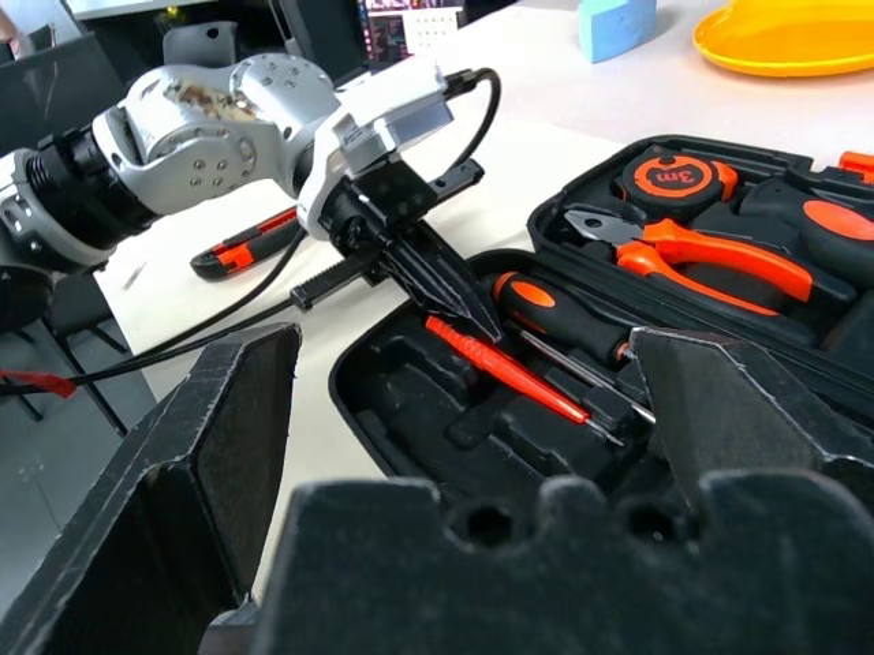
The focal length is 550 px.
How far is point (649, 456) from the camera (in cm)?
21.5
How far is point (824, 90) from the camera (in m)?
0.395
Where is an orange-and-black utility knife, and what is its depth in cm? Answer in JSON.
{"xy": [253, 242], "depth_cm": 42.5}
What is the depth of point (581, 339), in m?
0.256
